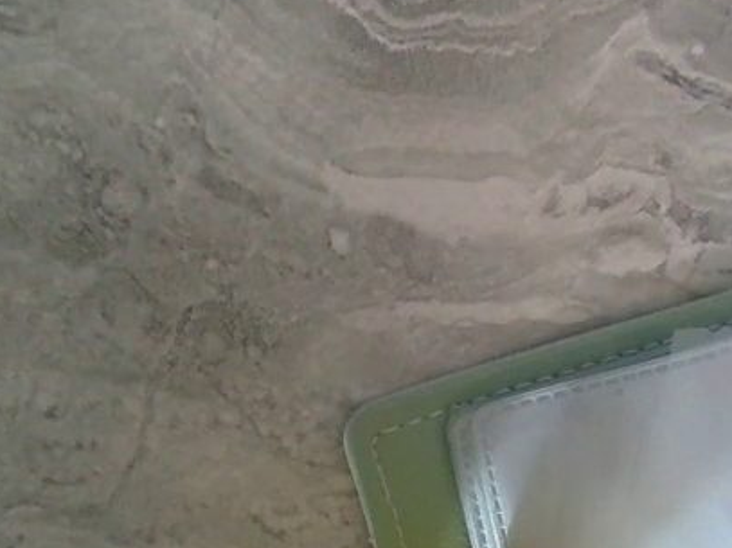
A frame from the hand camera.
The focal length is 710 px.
How far back from the lens is the spot at pixel (378, 403)?
Maybe 88 millimeters.
Guess how far the spot at pixel (522, 275) is from the lens.
Roughly 90 millimeters from the viewpoint.
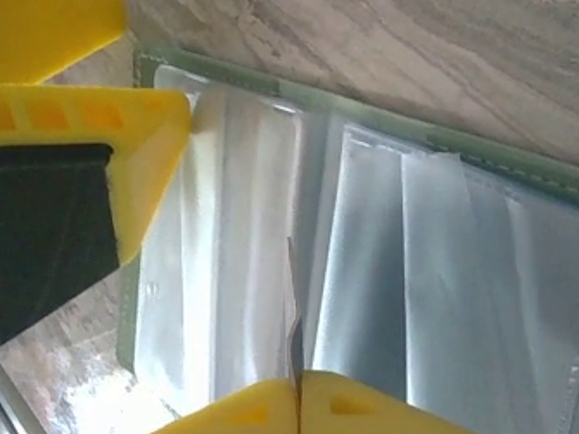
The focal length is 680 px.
How far back from the lens is the spot at pixel (171, 306)?
Maybe 212 millimeters.
Guess how far the spot at pixel (33, 30) is from the lens.
Roughly 183 millimeters from the viewpoint.
